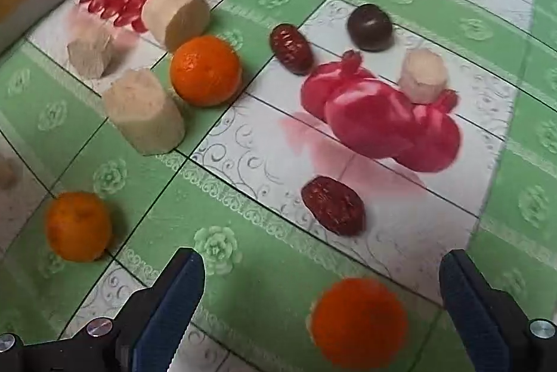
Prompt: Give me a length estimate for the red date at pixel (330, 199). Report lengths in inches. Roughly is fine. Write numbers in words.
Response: One inch

